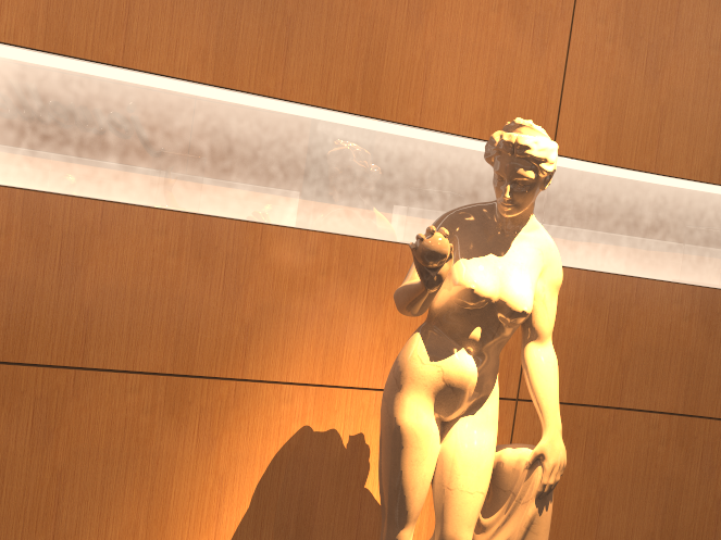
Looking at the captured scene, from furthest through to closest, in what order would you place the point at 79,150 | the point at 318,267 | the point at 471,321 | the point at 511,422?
the point at 511,422 > the point at 318,267 > the point at 79,150 > the point at 471,321

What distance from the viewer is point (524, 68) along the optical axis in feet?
11.3

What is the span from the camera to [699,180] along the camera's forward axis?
3.71 m

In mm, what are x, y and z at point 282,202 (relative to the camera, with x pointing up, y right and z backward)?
(220, -254, -3166)

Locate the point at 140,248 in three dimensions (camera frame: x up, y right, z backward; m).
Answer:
(0.07, -0.67, -3.00)

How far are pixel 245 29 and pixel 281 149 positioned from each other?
39 cm

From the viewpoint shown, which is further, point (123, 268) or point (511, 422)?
point (511, 422)

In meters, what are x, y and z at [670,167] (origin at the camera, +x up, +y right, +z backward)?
(0.40, 1.20, -3.68)

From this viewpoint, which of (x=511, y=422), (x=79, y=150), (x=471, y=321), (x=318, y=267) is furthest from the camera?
(x=511, y=422)

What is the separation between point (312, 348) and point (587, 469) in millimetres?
1235

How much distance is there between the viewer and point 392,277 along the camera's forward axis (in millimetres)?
3326

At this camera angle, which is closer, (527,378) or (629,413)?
(527,378)

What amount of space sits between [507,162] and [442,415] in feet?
2.47

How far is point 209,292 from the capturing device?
3093 mm

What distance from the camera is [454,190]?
3394 mm

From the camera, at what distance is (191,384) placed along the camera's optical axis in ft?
10.2

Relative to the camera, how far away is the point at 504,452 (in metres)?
2.86

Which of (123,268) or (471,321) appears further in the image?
(123,268)

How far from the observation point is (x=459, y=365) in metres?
2.74

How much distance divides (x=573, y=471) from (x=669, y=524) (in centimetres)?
49

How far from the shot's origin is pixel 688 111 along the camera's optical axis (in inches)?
145

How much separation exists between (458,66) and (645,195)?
919 millimetres

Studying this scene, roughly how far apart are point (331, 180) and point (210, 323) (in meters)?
0.61
